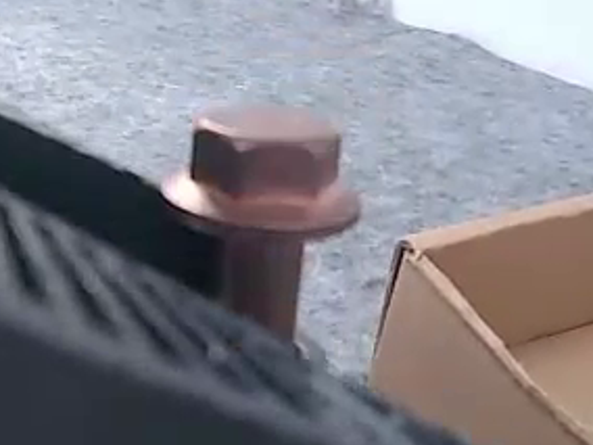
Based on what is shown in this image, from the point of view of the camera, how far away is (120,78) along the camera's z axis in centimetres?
43.4

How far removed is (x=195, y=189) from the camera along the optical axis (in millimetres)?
101

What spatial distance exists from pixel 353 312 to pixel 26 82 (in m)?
0.209

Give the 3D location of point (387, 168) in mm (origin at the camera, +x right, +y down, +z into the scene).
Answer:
(37, -22, 382)

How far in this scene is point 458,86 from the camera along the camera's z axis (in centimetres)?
48.2

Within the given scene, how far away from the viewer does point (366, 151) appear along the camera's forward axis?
394 mm

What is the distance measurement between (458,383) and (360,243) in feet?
0.388

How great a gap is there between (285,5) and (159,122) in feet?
0.666

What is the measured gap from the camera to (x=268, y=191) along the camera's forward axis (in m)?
0.098

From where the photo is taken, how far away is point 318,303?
283 millimetres

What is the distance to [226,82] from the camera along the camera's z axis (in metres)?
0.445

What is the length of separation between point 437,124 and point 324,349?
0.651 feet

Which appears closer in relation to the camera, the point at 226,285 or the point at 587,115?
the point at 226,285

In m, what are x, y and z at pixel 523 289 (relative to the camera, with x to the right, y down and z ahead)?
(0.061, 0.018, 0.254)

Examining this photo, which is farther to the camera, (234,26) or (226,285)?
(234,26)

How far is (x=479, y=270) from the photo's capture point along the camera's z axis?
0.238 m

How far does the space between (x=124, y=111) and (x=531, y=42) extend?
0.242 metres

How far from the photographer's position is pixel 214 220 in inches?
3.81

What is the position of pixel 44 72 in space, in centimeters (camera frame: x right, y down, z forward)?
(-11.3, -6.8, 42.8)

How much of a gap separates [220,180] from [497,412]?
0.398ft
